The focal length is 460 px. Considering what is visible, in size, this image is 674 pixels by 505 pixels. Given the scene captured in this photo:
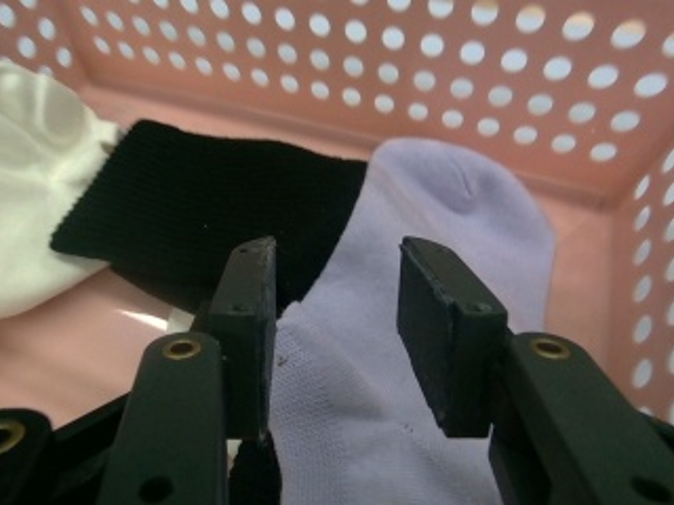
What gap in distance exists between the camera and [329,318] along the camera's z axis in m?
0.15

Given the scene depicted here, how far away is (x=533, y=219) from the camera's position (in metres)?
0.19

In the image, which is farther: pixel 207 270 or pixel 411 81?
pixel 411 81

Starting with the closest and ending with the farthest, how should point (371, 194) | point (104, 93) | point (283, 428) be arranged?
point (283, 428), point (371, 194), point (104, 93)

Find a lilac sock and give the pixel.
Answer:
(357, 320)

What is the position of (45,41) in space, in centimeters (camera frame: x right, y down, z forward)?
(-14.1, -10.2, 20.9)

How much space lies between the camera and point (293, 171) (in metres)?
0.18

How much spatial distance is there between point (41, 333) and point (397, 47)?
175 mm

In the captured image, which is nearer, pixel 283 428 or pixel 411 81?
pixel 283 428

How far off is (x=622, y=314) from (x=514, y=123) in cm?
8.1

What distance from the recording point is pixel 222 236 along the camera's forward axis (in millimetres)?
162

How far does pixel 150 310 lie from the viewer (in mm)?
171

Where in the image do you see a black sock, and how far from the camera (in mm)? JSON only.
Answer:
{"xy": [205, 215], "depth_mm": 167}

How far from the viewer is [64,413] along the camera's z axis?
0.15 m

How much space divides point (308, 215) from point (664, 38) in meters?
0.12

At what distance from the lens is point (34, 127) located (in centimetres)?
17.3

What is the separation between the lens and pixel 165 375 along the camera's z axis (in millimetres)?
62

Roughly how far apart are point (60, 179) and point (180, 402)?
15.8 centimetres

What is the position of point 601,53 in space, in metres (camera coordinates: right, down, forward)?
(0.087, -0.066, 0.158)
